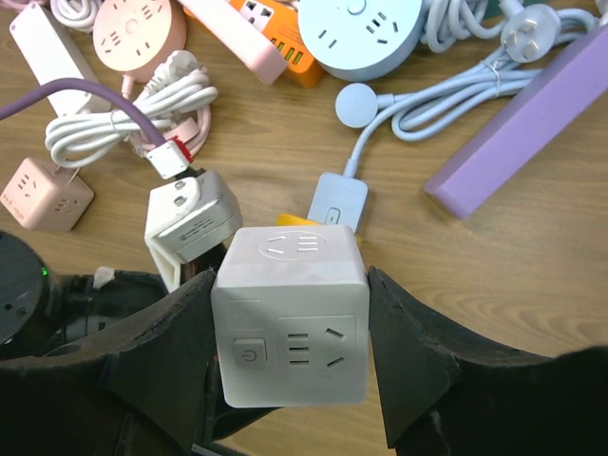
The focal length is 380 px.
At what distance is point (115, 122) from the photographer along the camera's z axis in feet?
1.14

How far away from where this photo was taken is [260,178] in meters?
0.37

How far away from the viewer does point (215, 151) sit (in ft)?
1.28

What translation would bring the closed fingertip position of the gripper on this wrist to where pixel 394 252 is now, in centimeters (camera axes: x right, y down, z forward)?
(8.4, 0.0, 18.3)

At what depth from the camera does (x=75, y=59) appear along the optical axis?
1.370 ft

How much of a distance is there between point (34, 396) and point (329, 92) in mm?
352

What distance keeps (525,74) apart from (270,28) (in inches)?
8.84

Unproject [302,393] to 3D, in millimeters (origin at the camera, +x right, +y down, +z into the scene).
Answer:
(-1, 64, 147)

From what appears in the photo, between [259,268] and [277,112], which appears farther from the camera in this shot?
[277,112]

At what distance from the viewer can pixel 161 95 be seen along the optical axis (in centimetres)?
34.0

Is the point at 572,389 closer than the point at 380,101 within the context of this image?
Yes

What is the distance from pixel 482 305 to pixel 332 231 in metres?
0.20

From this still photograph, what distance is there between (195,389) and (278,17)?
33.8 cm

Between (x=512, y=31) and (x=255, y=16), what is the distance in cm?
22.3

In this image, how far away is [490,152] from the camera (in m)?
0.26

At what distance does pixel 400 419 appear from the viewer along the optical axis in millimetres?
98

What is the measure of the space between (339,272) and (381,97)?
226mm

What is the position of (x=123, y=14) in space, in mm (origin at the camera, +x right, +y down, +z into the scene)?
(-194, -230, 396)

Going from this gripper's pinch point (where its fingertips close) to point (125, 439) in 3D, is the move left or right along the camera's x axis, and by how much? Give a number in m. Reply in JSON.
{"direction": "left", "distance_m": 0.031}

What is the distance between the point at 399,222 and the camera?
0.33m

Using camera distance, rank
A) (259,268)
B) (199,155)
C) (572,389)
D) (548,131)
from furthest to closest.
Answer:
(199,155) → (548,131) → (259,268) → (572,389)

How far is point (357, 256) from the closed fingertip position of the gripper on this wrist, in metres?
0.03

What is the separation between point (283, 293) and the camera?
0.13 metres

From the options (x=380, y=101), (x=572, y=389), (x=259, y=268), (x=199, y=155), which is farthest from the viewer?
(x=199, y=155)

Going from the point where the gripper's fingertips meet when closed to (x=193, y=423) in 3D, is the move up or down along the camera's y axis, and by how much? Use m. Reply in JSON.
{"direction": "down", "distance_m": 0.041}

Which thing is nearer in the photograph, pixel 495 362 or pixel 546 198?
pixel 495 362

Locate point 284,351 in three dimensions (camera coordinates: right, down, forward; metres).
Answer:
(-0.008, 0.046, 0.141)
